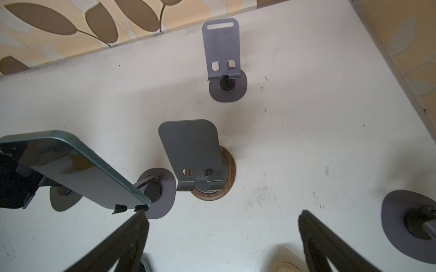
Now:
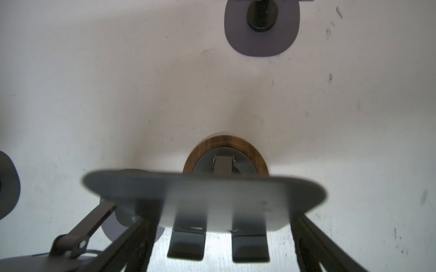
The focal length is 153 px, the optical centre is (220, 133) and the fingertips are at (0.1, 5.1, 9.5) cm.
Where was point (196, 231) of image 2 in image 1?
[188, 179]
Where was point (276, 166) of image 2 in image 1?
[239, 159]
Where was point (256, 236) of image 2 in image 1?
[217, 180]
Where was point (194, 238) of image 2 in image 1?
[189, 183]
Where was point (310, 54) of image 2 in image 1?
[254, 99]
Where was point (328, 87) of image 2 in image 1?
[265, 114]
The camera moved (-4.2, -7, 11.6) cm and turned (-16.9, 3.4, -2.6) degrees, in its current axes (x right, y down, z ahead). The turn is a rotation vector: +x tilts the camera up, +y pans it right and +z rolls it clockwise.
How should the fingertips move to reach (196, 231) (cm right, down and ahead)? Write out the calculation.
Same point in image 1: (188, 179)
Lens distortion: small
Without the rotation = (188, 179) rotated by (16.9, -3.4, 2.6) degrees = (179, 131)
Disparity in y = 131 - 231 = -100 px
Pixels from centre = 131 - 133 = -2 px
Depth = (focal length * move down - pixels from centre * move ahead) / disparity = (153 * (-7) - (-2) * 11.6) / (-100) = (-1071 - (-23.2)) / (-100) = -1047.8 / (-100) = 10.5 cm
Right of the camera ≈ -1.6 cm
Down from the camera ≈ 6.2 cm
Offset = (right, down, depth) - fingertips = (-1.6, 6.2, 10.5) - (0.1, 5.1, 9.5) = (-1.7, 1.1, 1.0) cm
Between the fingers? maybe
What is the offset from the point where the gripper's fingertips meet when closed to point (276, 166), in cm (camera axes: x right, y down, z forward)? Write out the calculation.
Same point in image 1: (239, 159)
Lens distortion: small
Without the rotation = (239, 159) rotated by (16.9, -3.4, 2.6) degrees = (230, 114)
Disparity in y = 114 - 166 = -52 px
Pixels from centre = 114 - 133 = -19 px
Depth = (focal length * move down - pixels from centre * move ahead) / disparity = (153 * (-7) - (-19) * 11.6) / (-52) = (-1071 - (-220.4)) / (-52) = -850.6 / (-52) = 16.4 cm
Right of the camera ≈ 5.9 cm
Down from the camera ≈ 3.3 cm
Offset = (right, down, depth) - fingertips = (5.9, 3.3, 16.4) - (0.1, 5.1, 9.5) = (5.8, -1.8, 6.9) cm
Between the fingers? no
